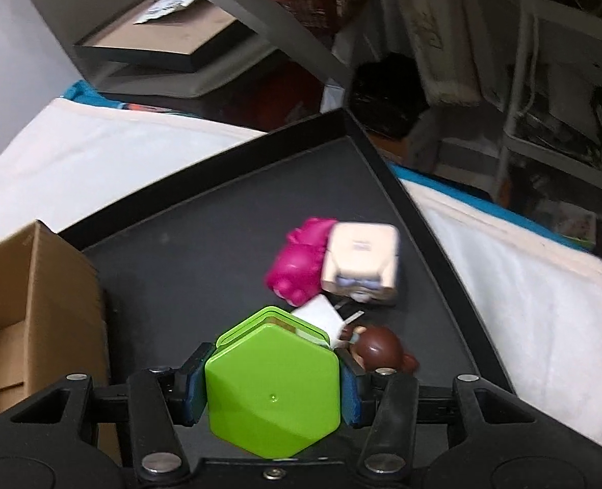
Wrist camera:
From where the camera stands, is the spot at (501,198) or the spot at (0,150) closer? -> spot at (501,198)
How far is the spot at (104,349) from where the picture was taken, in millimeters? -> 238
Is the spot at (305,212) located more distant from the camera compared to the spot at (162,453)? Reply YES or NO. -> YES.
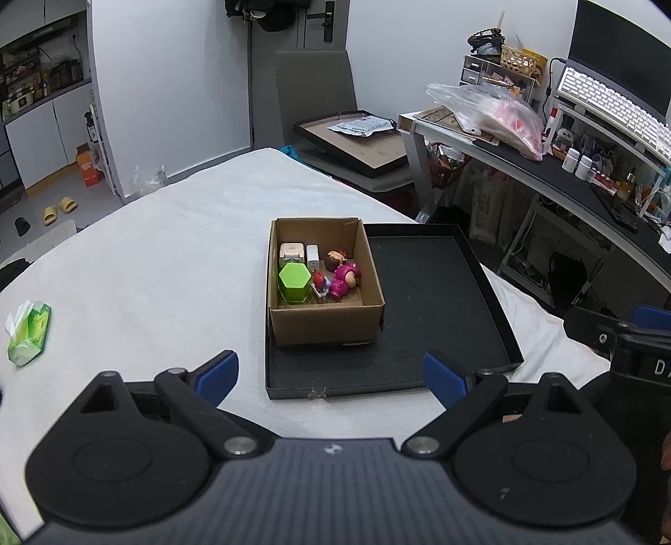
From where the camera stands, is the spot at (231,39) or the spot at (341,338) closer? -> spot at (341,338)
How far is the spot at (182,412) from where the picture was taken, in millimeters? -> 68
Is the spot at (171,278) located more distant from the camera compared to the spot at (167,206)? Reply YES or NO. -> NO.
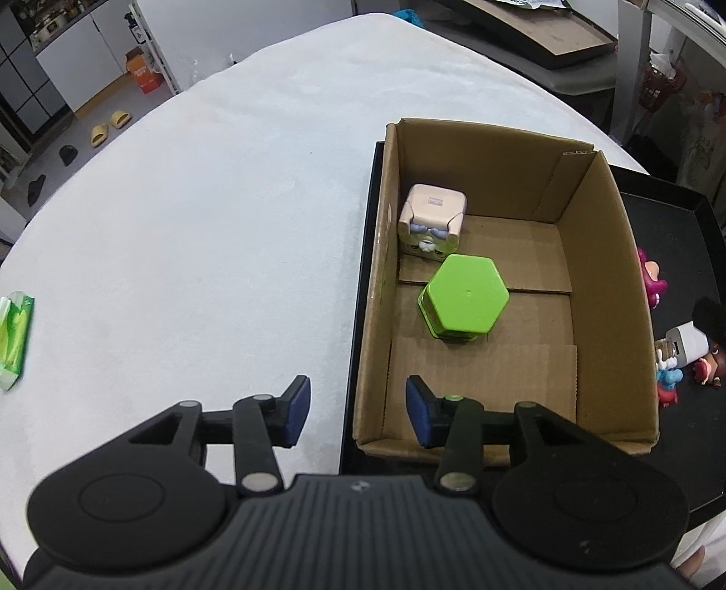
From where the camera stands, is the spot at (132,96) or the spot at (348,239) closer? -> spot at (348,239)
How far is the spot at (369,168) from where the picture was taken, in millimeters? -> 316
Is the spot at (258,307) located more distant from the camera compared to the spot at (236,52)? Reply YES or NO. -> NO.
